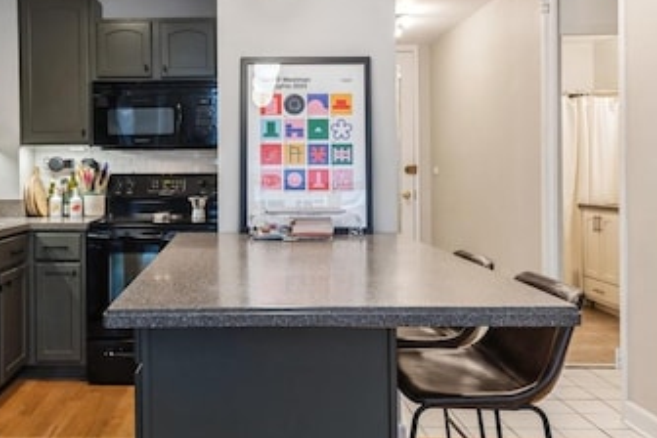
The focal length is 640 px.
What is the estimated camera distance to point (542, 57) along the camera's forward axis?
397 cm

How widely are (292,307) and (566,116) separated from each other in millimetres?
4868

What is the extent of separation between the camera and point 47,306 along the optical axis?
3.40 m

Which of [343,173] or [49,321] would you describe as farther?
[49,321]

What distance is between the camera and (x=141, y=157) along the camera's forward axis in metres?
3.98

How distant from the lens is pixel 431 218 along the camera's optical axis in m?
6.70

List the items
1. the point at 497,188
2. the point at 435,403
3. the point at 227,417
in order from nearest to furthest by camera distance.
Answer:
1. the point at 227,417
2. the point at 435,403
3. the point at 497,188

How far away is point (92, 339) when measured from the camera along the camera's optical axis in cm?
341

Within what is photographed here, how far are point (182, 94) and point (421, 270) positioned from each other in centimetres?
247

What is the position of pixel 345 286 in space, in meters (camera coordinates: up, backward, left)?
(-0.14, -1.43, -0.03)

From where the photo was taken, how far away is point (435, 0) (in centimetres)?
489

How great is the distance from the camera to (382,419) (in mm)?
1420

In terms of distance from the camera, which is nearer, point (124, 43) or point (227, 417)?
point (227, 417)

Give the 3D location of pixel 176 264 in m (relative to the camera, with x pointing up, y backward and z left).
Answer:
(-0.12, -1.67, 0.41)

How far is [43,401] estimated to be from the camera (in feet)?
10.4

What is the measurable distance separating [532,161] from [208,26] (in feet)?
7.08

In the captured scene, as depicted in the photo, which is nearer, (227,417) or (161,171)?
(227,417)

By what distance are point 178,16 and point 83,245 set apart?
5.33 ft

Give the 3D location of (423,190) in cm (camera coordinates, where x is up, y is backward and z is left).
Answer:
(30, -673, -92)

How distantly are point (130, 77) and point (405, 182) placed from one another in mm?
3578

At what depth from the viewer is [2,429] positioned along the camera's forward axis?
2.79 m

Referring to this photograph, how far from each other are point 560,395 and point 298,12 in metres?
2.38

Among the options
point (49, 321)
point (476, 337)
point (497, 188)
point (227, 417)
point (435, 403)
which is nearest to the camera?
point (227, 417)
